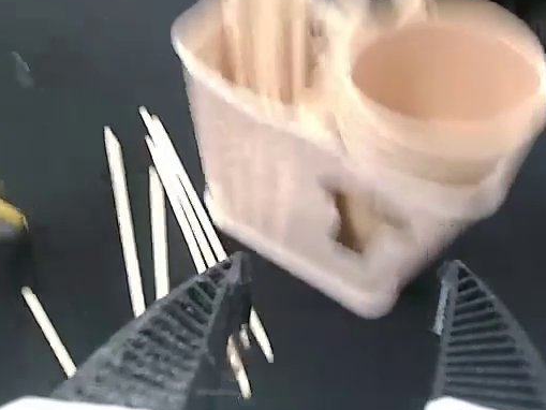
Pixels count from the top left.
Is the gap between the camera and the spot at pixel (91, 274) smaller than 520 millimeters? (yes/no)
yes
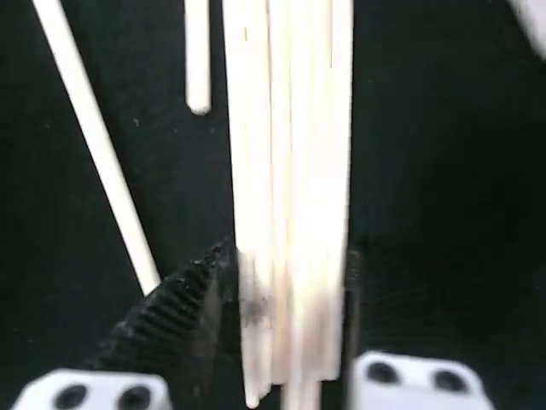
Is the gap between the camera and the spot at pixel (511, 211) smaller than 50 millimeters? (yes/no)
no
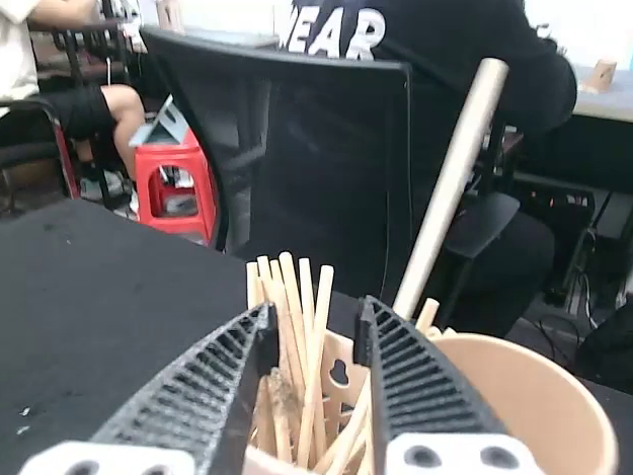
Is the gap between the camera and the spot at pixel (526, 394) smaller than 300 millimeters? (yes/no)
yes
